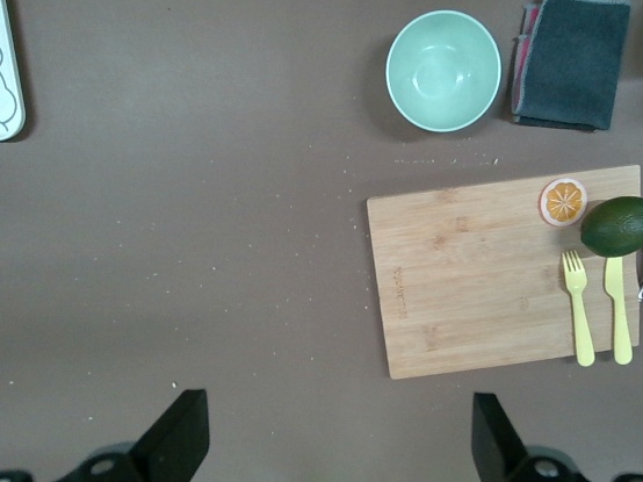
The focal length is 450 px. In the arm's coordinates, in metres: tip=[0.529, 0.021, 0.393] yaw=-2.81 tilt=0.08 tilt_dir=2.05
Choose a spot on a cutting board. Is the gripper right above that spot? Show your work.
Cutting board: at (472, 293)
Where the gripper would land: (358, 225)
Offset right in the picture ≈ 0.141 m
Offset up in the picture ≈ -0.085 m
Picture right, in the arm's axes = (cos(yaw), sin(yaw)) = (cos(-2.81), sin(-2.81)) = (-0.946, -0.326)
Picture up, in the arm's axes = (-sin(yaw), cos(yaw)) = (0.326, -0.946)
Move = offset right × picture right + offset up × picture up = 0.141 × (-0.946, -0.326) + (-0.085) × (0.326, -0.946) = (-0.161, 0.034) m
Goal = tip + move = (0.529, 0.021) + (-0.161, 0.034) = (0.368, 0.055) m
Distance to move = √((-0.161)² + 0.034²) = 0.165 m
Lined up (within 0.02 m)? 0.165 ≥ 0.02, so no
